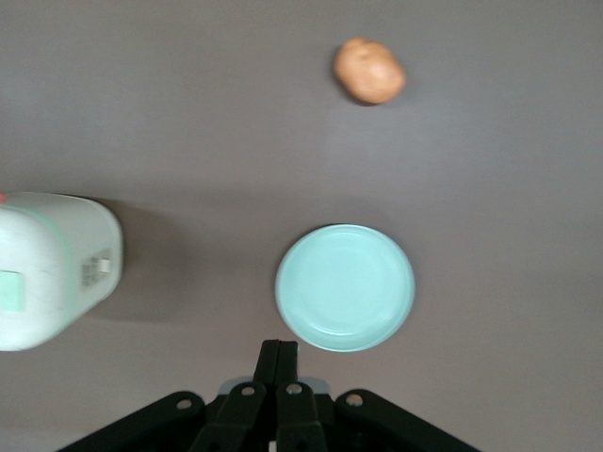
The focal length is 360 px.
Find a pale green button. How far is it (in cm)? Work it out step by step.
Position in the image: (11, 280)
Endpoints: (12, 272), (12, 311)
Size in pixels = 311 - 272 = 39 px
True size ≈ 4.2 cm
Depth = focal length * true size / size in pixels = 360 * 4.2 / 39 = 38.8 cm
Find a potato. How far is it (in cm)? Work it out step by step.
Position in the image: (367, 70)
Endpoints: (346, 41), (390, 99)
Size in pixels = sqrt((390 - 346)^2 + (99 - 41)^2) = 73 px
True size ≈ 9.2 cm
Depth = focal length * true size / size in pixels = 360 * 9.2 / 73 = 45.4 cm
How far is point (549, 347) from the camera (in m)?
0.577
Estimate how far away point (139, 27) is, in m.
0.496
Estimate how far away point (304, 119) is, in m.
0.516
